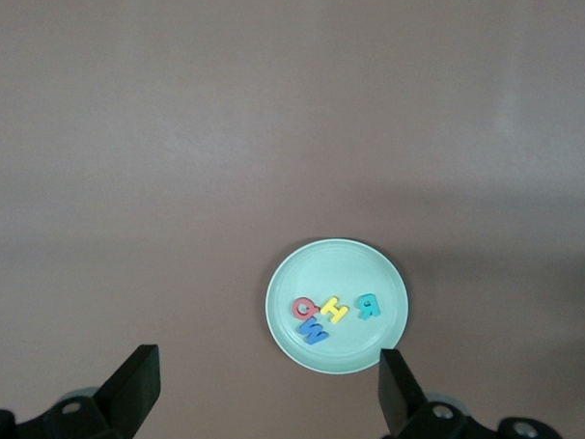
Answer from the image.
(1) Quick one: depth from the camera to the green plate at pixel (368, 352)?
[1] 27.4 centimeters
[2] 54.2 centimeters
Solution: 2
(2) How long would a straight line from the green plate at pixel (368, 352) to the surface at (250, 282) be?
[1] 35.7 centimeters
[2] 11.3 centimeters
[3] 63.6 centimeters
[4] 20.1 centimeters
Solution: 4
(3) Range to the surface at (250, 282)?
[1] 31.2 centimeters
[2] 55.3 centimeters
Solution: 2
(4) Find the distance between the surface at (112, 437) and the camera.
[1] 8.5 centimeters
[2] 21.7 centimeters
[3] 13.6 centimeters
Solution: 1
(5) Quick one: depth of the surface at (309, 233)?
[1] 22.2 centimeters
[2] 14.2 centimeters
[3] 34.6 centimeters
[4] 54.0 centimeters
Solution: 4
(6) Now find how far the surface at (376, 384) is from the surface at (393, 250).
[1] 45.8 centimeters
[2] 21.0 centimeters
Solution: 2
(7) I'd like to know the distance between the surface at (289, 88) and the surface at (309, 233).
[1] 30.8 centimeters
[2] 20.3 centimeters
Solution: 2
